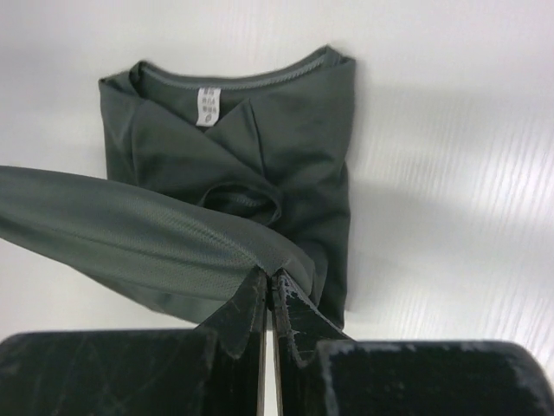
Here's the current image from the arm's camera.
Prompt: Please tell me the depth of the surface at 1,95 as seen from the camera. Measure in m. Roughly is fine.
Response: about 0.41 m

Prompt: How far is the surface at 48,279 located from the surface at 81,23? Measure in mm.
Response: about 275 mm

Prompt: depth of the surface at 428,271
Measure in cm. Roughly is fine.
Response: about 26 cm

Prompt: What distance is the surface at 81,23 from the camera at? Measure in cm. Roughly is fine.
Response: about 35 cm

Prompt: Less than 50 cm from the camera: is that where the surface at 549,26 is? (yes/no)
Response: yes

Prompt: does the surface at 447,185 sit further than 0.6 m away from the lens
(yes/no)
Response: no

